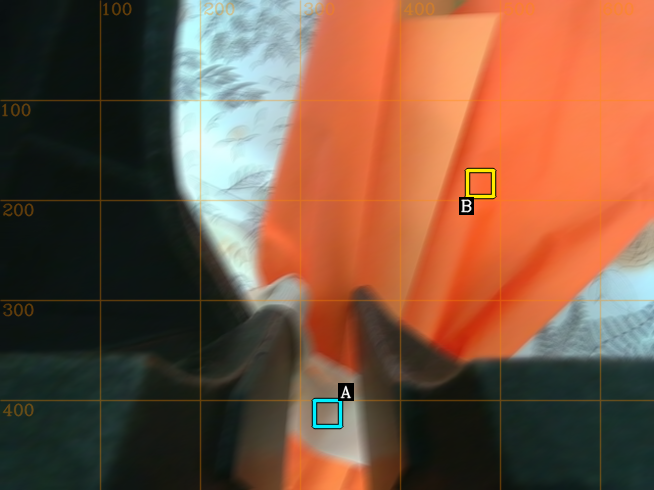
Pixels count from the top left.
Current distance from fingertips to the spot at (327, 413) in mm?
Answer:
Approx. 41 millimeters
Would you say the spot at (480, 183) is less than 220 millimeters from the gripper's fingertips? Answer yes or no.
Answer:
Yes
